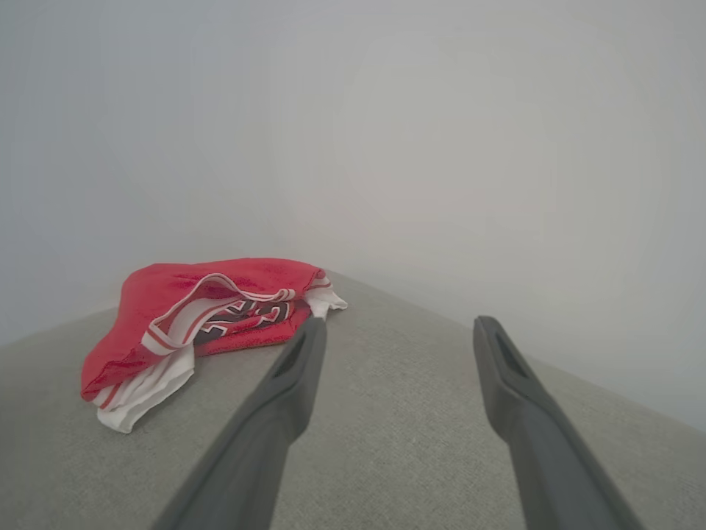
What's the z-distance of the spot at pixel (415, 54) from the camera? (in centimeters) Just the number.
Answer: 52.3
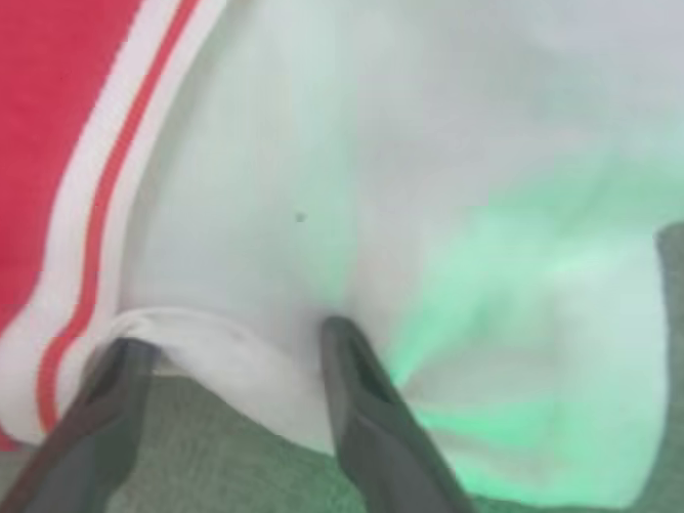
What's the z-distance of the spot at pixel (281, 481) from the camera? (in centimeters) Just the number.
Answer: 12.1
